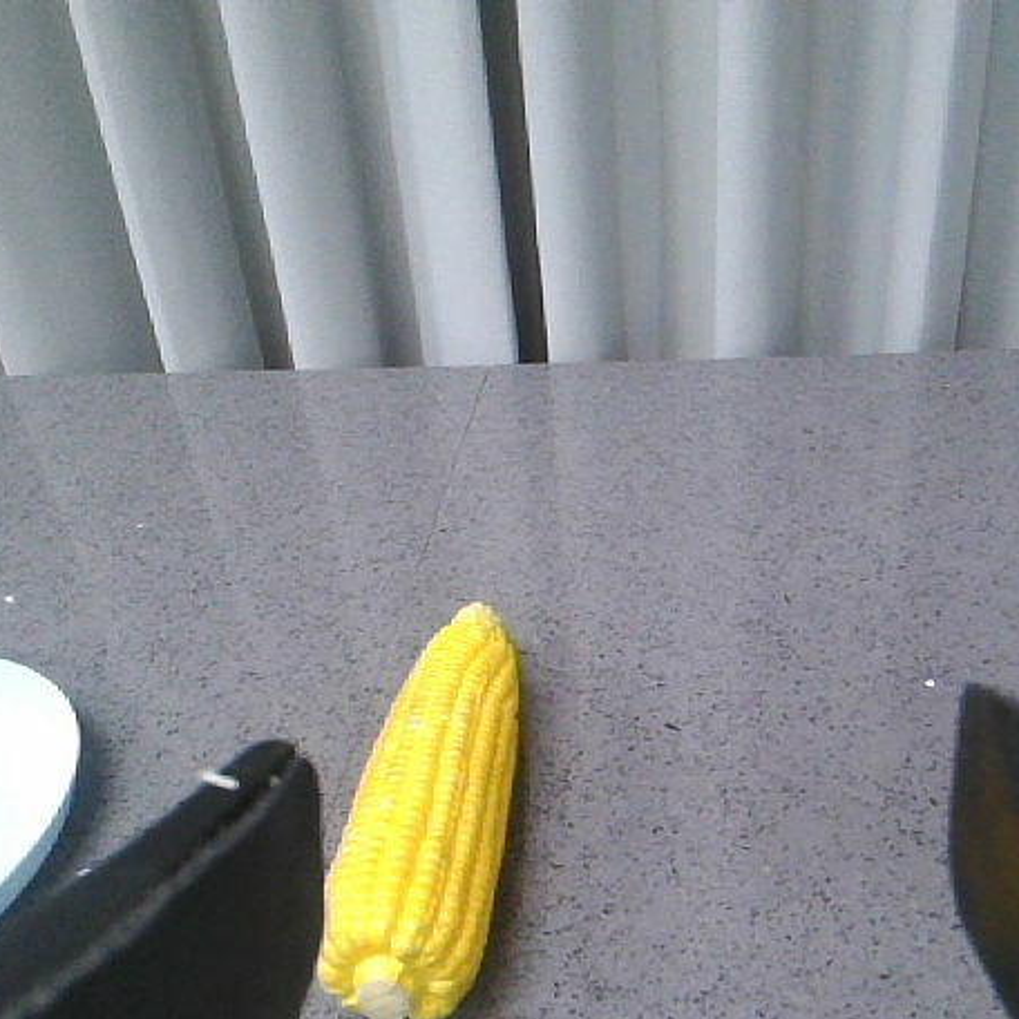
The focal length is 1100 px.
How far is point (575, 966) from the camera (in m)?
0.342
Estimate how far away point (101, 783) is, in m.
0.419
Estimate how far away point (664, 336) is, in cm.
75.6
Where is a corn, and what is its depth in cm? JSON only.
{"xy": [412, 881], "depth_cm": 31.4}
